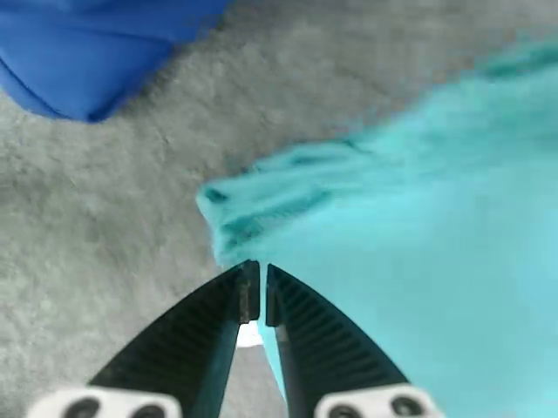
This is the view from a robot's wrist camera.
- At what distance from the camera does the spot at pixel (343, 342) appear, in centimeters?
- 9.5 centimeters
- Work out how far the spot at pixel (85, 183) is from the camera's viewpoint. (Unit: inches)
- 6.0 inches
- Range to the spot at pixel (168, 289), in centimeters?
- 17.8 centimeters
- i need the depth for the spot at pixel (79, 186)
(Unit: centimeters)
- 15.4 centimeters
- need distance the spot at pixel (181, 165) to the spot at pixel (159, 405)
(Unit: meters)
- 0.096 meters
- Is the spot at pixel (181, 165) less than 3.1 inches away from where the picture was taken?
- nope
